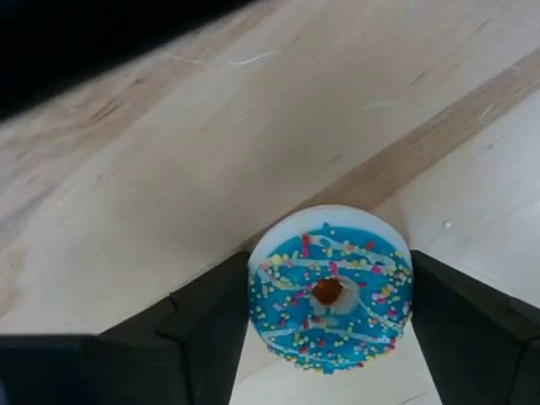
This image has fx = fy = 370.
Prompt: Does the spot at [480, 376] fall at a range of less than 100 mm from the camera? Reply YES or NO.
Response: YES

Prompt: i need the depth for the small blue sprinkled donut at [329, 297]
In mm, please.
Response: The camera sees the small blue sprinkled donut at [329, 297] at a depth of 100 mm.

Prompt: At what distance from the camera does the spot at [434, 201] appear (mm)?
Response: From where the picture was taken, the spot at [434, 201] is about 101 mm away.

